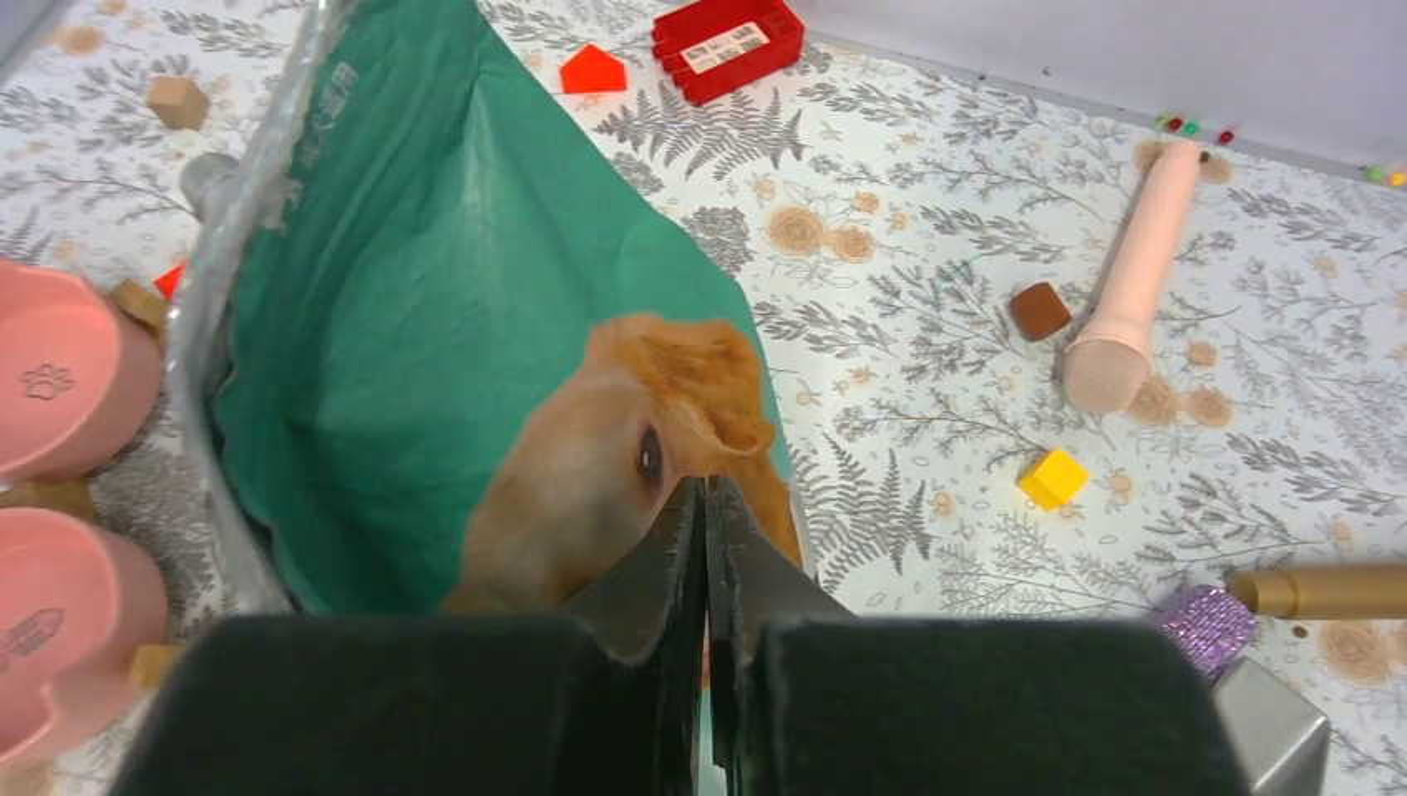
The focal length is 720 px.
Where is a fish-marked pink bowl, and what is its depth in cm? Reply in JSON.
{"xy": [80, 579], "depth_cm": 38.1}
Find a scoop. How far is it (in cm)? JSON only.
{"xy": [1110, 349], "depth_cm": 43.9}
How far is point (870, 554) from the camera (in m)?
0.432
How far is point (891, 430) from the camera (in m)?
0.461
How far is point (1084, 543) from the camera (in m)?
0.439
